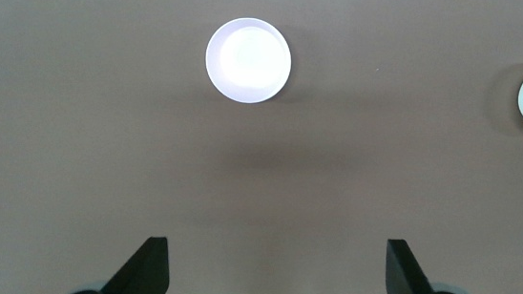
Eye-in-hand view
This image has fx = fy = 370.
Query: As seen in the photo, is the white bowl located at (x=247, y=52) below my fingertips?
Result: No.
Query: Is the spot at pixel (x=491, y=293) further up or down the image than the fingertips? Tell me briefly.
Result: The spot at pixel (x=491, y=293) is further down in the image.
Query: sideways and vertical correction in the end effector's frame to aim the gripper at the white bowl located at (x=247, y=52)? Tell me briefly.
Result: Go 73 mm left and 109 mm up.
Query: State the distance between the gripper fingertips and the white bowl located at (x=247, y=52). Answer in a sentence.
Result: From the fingertips, the distance to the white bowl located at (x=247, y=52) comes to 422 mm.
